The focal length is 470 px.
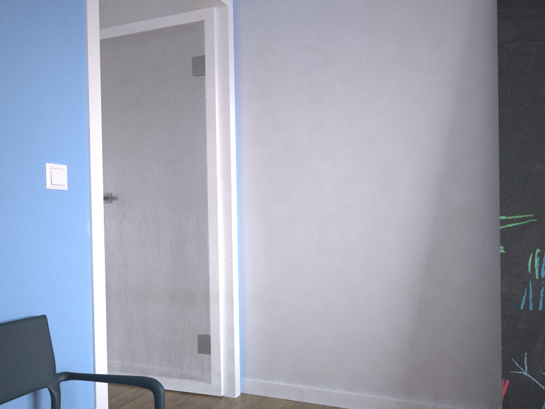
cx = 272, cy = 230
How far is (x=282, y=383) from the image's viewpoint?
8.20 feet

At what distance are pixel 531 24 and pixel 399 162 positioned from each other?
756mm

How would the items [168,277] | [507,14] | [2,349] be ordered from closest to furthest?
[2,349]
[507,14]
[168,277]

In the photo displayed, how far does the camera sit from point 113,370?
109 inches

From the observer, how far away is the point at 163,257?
2.64m

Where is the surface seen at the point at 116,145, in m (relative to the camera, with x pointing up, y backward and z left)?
(0.49, -2.73, 0.91)

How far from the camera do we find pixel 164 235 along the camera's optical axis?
8.63 ft

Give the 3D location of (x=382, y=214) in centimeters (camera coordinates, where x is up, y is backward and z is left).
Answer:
(8, -226, -53)

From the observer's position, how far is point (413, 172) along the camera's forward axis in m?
2.20

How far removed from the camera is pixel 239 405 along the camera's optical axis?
2416 millimetres

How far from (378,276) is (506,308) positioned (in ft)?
1.91

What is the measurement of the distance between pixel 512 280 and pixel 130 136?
2088 mm

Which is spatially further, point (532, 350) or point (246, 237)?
point (246, 237)

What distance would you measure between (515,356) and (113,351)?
211 centimetres

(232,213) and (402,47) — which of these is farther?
(232,213)

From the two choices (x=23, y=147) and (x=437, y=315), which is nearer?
(x=23, y=147)

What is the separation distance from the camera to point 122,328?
9.00 ft

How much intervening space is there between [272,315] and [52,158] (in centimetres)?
142

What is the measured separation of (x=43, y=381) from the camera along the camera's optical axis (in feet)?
4.40

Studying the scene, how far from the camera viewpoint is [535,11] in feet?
6.35

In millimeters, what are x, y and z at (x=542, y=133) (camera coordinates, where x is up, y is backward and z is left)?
(389, -1890, -1083)

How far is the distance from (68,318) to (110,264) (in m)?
1.27

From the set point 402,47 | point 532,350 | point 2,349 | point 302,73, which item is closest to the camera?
point 2,349
